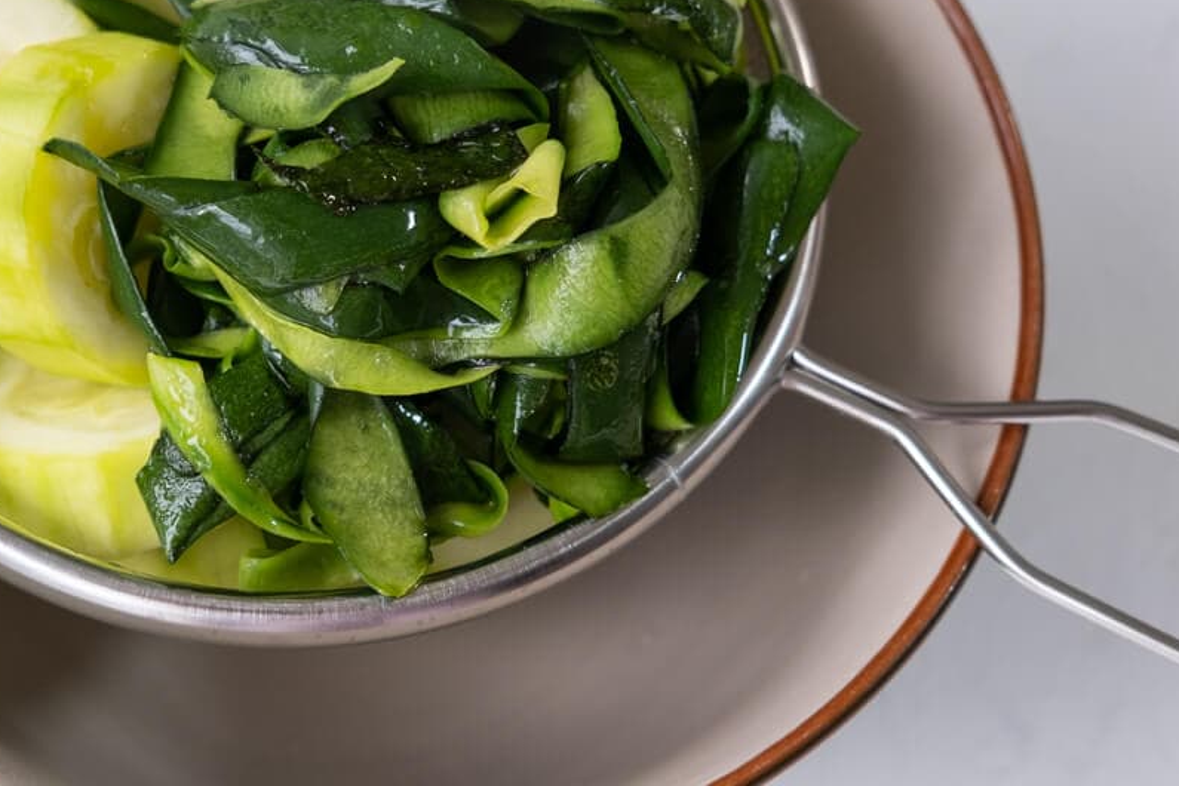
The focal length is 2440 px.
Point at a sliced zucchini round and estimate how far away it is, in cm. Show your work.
Location: (52, 199)
Edge pixels: (34, 364), (74, 39)
Size in pixels = sqrt((74 - 34)^2 + (364 - 39)^2) = 327 px
True size ≈ 5.8 cm
Depth = focal length * true size / size in pixels = 2440 * 5.8 / 327 = 43.3 cm
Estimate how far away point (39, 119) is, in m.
0.429
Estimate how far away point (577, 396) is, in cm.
42.6
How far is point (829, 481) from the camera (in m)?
0.486
